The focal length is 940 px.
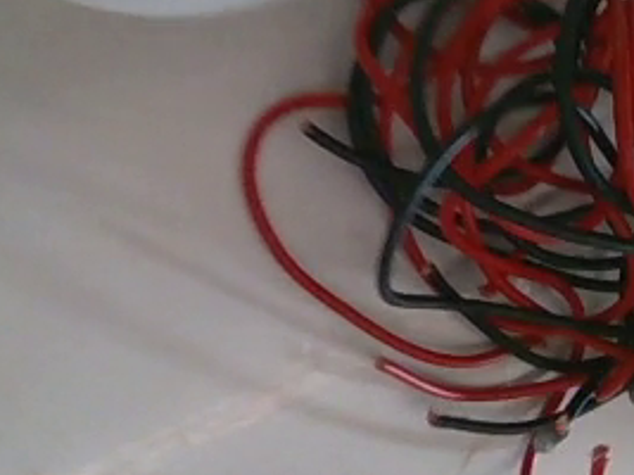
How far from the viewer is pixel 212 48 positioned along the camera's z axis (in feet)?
0.68

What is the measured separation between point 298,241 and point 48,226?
0.06 meters

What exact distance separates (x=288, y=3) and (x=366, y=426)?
0.340 ft

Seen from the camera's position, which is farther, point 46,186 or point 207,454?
point 207,454

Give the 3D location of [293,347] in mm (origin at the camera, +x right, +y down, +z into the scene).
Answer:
(-5, 26, 224)

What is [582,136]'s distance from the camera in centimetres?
21.3

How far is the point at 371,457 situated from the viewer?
23.5 centimetres

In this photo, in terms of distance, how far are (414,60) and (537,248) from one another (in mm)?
57

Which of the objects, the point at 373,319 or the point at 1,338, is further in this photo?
the point at 373,319

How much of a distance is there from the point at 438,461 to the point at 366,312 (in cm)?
4.5

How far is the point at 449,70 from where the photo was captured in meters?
0.22

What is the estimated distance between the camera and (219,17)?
0.21m

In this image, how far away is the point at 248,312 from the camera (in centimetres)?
21.9

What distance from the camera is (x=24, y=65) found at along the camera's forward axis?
19.5 centimetres

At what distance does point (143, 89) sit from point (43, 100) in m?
0.02

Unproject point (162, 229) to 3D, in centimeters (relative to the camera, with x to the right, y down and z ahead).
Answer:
(-3.4, -0.2, 20.9)

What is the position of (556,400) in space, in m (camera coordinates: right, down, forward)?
(0.064, 0.043, 0.249)

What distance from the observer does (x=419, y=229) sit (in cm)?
22.7

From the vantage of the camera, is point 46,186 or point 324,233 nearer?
point 46,186

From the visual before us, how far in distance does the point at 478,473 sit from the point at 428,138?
0.298ft

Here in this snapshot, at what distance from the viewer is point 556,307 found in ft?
0.80
